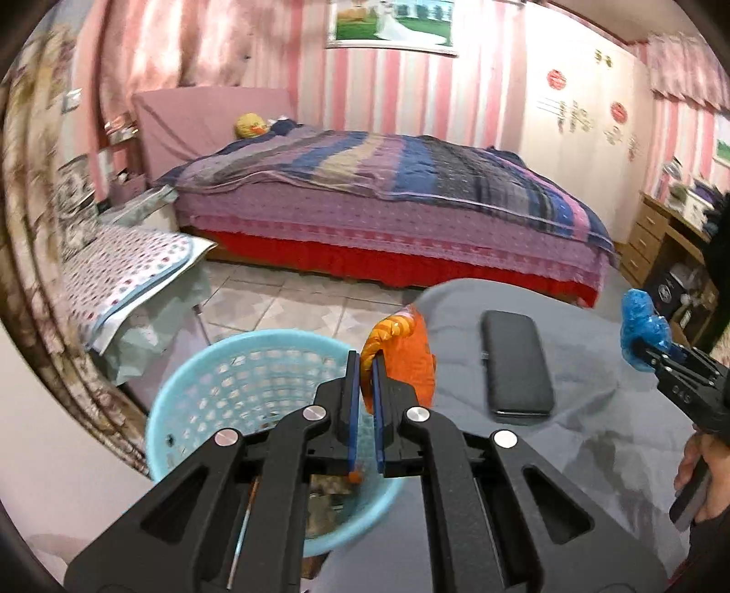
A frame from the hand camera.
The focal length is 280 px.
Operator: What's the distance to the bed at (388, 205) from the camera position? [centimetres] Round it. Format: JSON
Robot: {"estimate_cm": 100}
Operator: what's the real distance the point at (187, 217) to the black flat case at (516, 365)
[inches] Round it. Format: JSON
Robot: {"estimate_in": 56}
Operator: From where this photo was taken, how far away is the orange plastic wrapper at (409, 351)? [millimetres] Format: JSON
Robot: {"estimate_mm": 133}
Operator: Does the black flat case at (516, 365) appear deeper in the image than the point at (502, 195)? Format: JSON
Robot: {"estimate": false}
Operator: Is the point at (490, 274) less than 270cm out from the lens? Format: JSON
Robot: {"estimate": true}
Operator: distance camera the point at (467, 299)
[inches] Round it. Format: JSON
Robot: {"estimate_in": 15}
